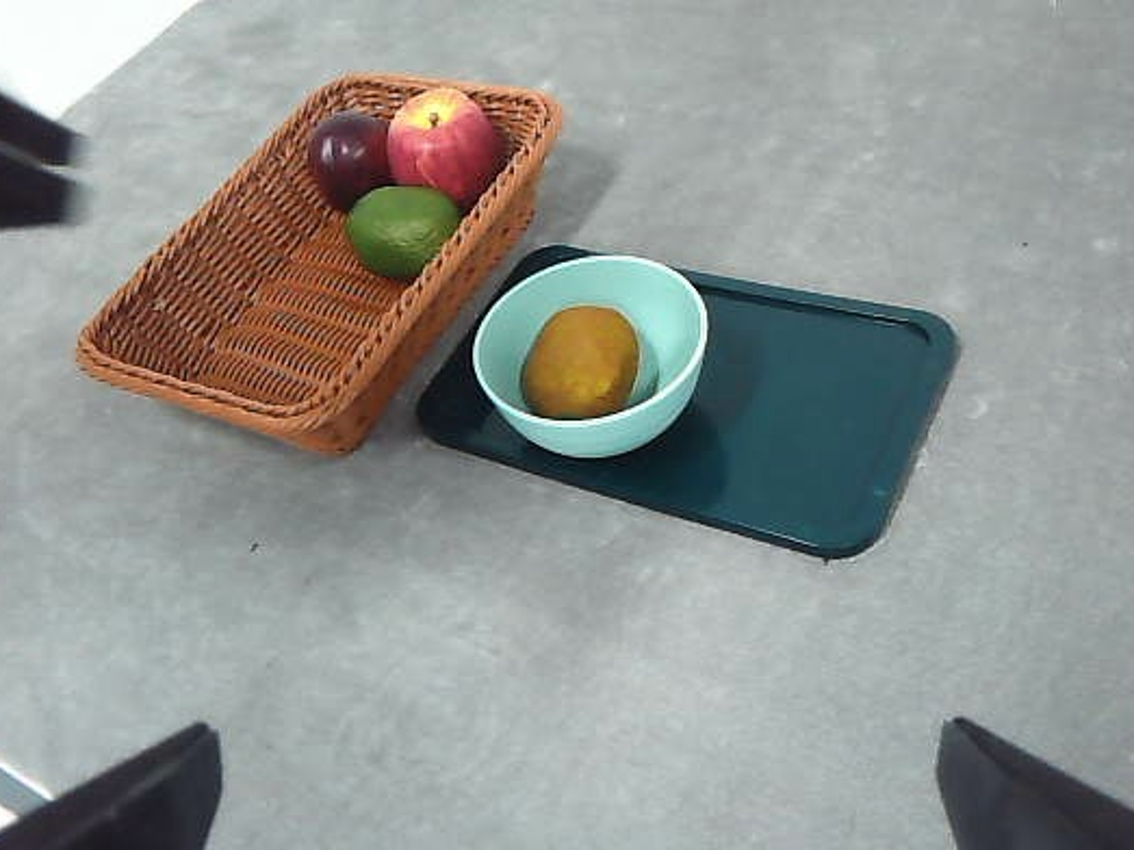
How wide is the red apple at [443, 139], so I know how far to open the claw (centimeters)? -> Just about 6.9 cm.
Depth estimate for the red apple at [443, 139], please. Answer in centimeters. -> Roughly 59.0 cm.
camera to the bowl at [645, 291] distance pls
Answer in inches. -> About 20.4 in.
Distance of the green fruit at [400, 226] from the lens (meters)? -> 0.578 m or so.
